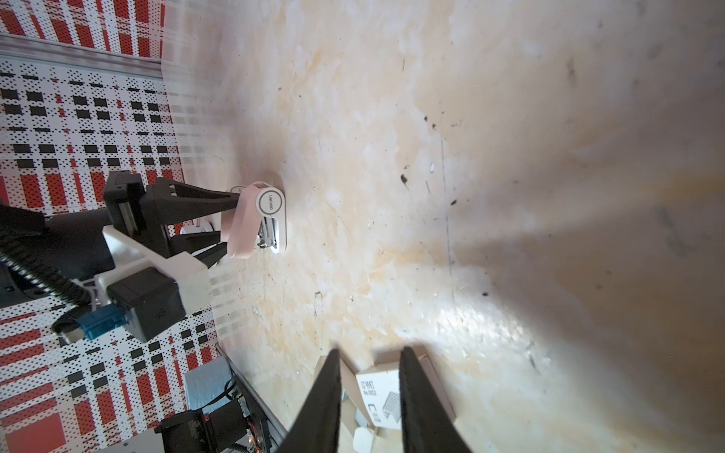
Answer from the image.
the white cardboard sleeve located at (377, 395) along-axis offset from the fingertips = 3 cm
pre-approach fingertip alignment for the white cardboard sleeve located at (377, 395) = right 1 cm; down 7 cm
